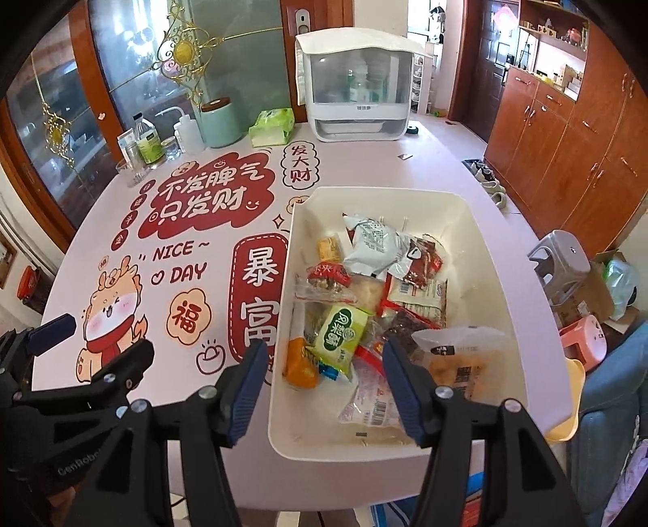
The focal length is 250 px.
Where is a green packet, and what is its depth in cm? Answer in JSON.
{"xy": [343, 328], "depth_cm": 24.1}
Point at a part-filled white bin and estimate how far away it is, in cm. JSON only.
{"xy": [304, 429], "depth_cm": 23.8}
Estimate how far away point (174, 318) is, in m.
0.32
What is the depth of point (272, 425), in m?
0.17
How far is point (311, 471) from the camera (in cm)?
21.4
